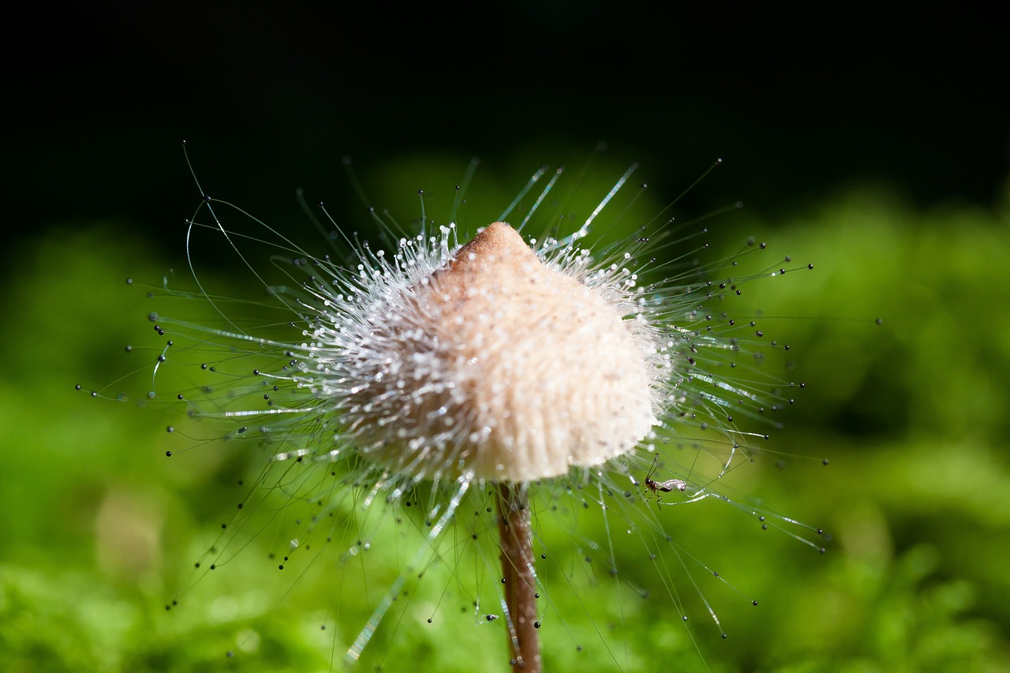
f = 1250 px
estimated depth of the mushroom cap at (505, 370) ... 52mm
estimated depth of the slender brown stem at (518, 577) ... 56mm
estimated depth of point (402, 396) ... 53mm
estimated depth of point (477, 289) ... 54mm
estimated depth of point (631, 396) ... 55mm
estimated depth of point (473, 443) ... 52mm
